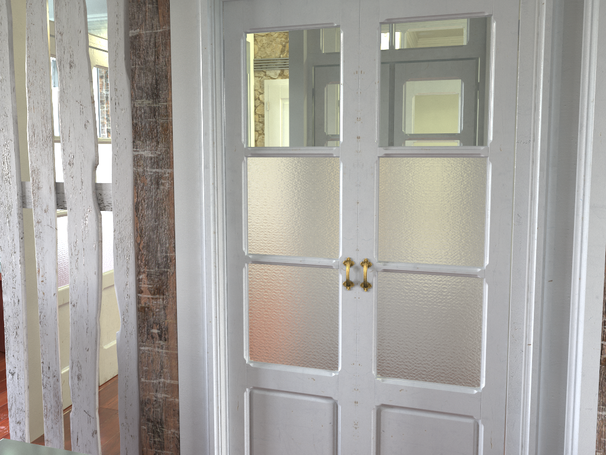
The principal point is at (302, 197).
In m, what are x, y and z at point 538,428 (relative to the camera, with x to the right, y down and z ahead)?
(0.77, 0.75, 1.72)

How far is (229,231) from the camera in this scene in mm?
2037

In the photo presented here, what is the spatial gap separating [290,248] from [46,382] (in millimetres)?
1326

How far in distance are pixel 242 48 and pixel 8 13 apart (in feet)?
3.61

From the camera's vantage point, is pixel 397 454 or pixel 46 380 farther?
pixel 46 380

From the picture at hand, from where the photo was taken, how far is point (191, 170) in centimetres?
201

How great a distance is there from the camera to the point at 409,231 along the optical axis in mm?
1855

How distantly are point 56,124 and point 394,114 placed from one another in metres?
2.11

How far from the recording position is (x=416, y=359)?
1.89 m

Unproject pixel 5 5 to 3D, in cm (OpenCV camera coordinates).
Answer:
(-127, -83, 224)

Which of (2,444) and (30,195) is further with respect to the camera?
(30,195)

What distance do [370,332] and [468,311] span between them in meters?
0.35

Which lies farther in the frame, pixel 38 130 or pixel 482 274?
pixel 38 130

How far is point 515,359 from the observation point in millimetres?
1766

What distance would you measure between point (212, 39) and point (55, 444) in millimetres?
1915

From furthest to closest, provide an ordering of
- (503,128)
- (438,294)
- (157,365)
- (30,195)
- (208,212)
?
(30,195) → (157,365) → (208,212) → (438,294) → (503,128)

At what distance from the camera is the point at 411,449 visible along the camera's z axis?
1918mm

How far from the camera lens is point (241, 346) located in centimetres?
206

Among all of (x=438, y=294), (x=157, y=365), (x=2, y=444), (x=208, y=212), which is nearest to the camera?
(x=2, y=444)

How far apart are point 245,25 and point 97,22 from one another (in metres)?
1.83

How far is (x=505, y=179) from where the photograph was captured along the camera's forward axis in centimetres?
174

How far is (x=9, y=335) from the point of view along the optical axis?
2390 mm

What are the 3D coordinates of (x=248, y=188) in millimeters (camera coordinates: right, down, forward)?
(-211, -39, 2016)
